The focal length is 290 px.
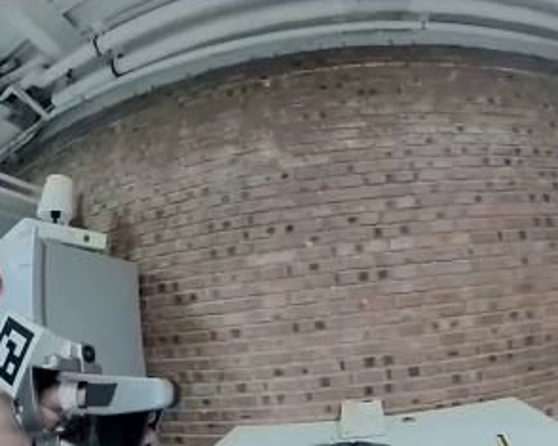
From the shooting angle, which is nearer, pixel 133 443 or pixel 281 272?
pixel 133 443

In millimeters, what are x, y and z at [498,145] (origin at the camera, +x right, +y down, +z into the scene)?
(968, -426, 1109)

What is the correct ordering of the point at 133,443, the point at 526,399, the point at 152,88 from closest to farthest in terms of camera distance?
the point at 133,443
the point at 526,399
the point at 152,88

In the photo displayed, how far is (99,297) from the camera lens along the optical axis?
42.60 inches

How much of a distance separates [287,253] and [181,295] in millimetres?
521

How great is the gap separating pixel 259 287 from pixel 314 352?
0.353 metres

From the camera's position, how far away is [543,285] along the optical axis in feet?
2.853

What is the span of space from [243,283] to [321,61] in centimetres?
116.6

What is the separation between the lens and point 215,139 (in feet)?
4.847

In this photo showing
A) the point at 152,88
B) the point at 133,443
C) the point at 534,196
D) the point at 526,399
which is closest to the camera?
the point at 133,443

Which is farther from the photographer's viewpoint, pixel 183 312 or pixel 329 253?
pixel 183 312

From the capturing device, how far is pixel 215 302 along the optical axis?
1.236m

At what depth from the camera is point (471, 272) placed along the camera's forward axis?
980mm

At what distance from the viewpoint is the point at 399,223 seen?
1120 millimetres

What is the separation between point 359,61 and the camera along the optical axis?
4.657 feet

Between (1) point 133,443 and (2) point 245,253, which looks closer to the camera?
(1) point 133,443

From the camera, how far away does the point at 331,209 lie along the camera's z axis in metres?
1.213

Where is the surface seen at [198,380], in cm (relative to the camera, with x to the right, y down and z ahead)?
(-38.9, 66.4, 116.2)

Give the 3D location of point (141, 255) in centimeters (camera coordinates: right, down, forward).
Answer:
(-67.1, 13.1, 141.1)

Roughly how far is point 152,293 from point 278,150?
0.863 m

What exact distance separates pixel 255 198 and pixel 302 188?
21.2cm

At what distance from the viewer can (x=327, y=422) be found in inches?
37.62

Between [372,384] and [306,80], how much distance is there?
1.450 meters
